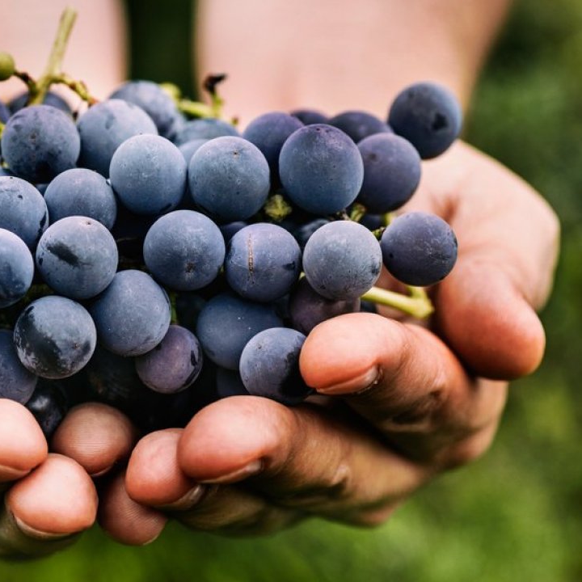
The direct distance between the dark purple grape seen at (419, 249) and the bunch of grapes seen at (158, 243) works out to 5.4 centimeters.
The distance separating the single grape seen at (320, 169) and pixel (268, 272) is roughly 2.5 centimeters.
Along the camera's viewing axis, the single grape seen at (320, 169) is 25.1 centimeters out.
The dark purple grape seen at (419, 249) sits 25.0 centimeters from the camera.
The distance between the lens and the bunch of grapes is 24.5 centimeters.
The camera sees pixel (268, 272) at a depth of 24.4 centimeters.
